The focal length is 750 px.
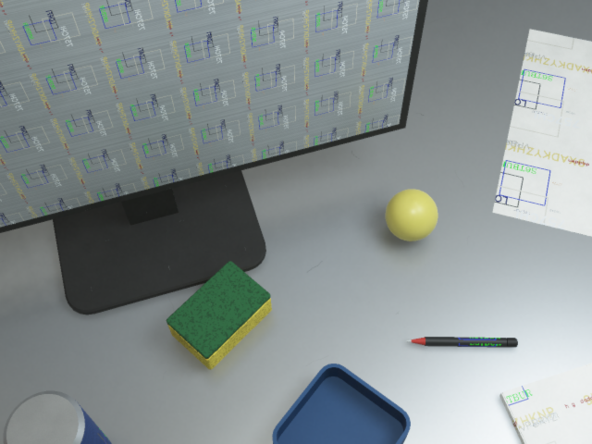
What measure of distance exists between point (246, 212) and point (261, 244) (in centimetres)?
4.5

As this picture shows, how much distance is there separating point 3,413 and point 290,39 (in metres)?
0.46

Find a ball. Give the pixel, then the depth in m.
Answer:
[411,215], 0.792 m

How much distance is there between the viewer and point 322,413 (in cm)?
73.5

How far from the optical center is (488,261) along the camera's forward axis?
82.1 cm

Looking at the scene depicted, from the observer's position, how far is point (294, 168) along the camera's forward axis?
888 millimetres

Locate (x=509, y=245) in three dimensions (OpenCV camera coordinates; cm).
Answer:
(23.5, 2.6, 83.1)

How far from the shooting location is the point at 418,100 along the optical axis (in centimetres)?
93.8

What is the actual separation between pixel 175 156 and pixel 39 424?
27.9 cm

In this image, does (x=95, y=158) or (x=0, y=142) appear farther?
(x=95, y=158)

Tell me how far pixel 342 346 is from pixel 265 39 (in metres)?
0.32

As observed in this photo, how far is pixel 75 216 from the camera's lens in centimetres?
84.6

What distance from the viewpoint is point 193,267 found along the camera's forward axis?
811 mm

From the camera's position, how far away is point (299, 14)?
635 millimetres

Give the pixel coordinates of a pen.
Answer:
(466, 341)

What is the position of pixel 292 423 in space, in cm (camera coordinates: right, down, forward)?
(-0.3, 19.5, 73.0)

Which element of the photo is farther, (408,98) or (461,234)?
(461,234)

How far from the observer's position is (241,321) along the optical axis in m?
0.75
